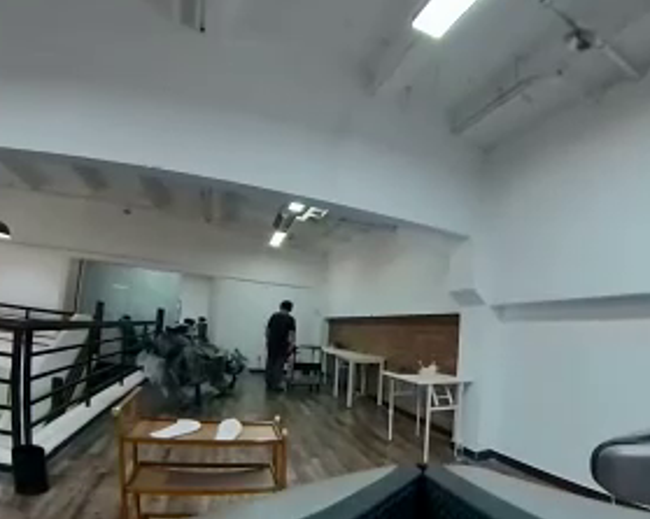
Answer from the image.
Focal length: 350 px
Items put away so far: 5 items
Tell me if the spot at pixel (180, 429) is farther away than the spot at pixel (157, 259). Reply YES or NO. NO.
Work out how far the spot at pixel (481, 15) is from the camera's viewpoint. Approximately 2.0 m.
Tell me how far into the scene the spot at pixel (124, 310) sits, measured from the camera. Approximately 6.3 m.
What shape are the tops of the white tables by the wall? The tabletops are rectangular.
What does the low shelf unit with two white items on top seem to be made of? Wood
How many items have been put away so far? So far, 5 items have been put away.
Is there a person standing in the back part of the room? Yes, there is.
